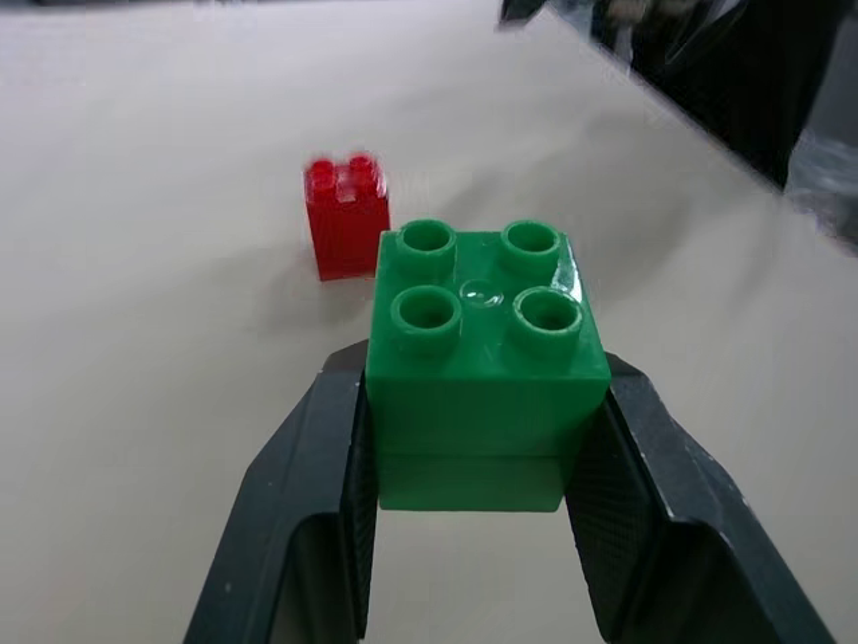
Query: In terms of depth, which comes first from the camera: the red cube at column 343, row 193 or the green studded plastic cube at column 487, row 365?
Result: The green studded plastic cube
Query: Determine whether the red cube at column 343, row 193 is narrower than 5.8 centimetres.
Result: Yes
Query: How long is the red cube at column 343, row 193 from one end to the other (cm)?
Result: 5.0 centimetres
